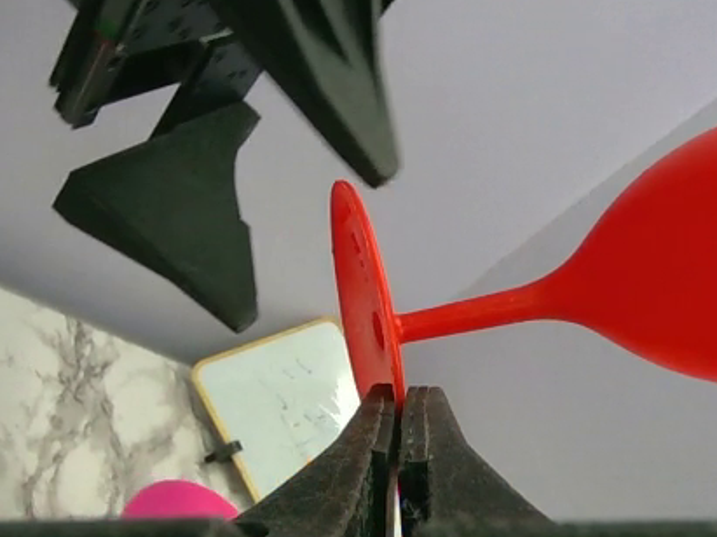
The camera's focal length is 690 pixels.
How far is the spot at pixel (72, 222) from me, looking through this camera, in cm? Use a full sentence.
From the lens, the spot at pixel (72, 222) is about 24.7 cm away.
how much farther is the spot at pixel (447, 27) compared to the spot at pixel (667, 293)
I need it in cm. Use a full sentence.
From the viewpoint, the spot at pixel (447, 27) is farther than the spot at pixel (667, 293) by approximately 51.7 cm.
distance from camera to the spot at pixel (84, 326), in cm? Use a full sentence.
Relative to the camera, the spot at pixel (84, 326) sits at a depth of 76.5 cm.
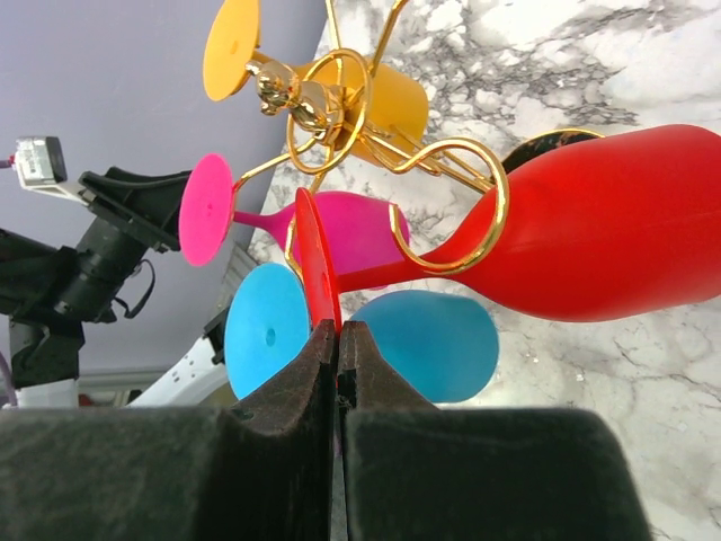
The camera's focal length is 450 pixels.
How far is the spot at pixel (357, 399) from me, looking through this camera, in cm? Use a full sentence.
From the lens, the spot at pixel (357, 399) is about 8.2 cm away.
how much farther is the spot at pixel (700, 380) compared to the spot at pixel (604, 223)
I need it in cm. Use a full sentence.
From the viewpoint, the spot at pixel (700, 380) is farther than the spot at pixel (604, 223) by approximately 18.2 cm.
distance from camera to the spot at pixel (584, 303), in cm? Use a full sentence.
Relative to the camera, the spot at pixel (584, 303) sits at a depth of 17.0 cm.
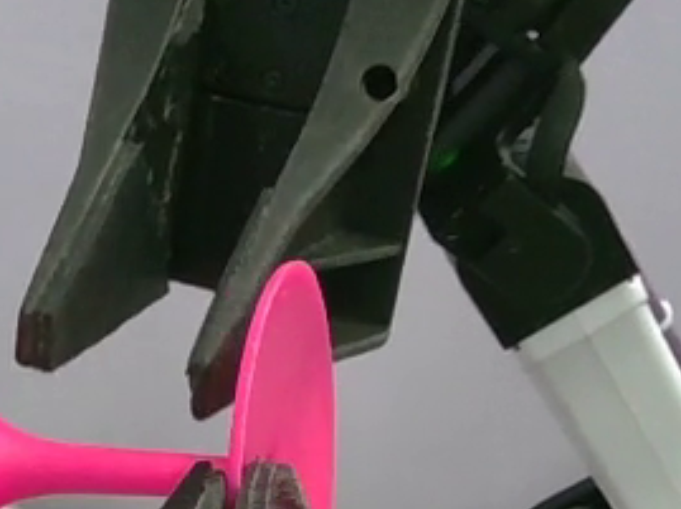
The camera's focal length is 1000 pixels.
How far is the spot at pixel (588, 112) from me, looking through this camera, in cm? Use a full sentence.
From the lens, the spot at pixel (588, 112) is about 70.5 cm away.
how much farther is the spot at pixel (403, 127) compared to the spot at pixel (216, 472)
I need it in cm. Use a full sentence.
From the viewpoint, the spot at pixel (403, 127) is farther than the spot at pixel (216, 472) by approximately 9.7 cm.
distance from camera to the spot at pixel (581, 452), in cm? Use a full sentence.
Relative to the camera, the spot at pixel (581, 452) sits at a depth of 42.8 cm.
